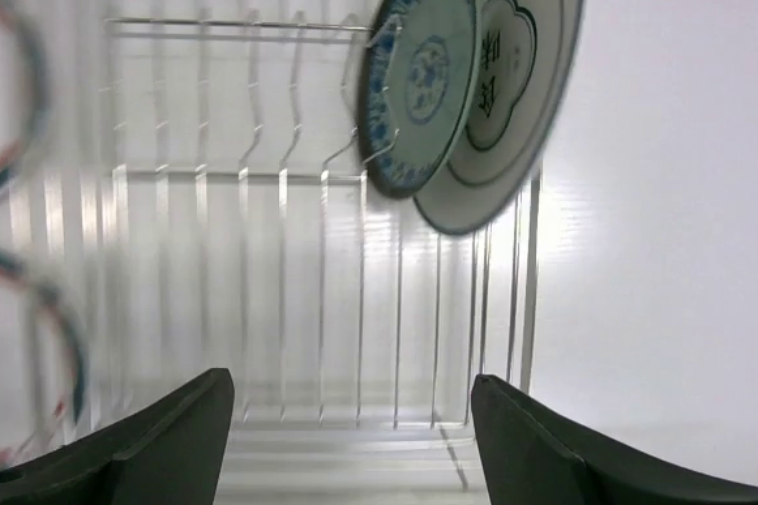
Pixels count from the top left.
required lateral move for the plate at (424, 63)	right
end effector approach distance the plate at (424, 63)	235 mm
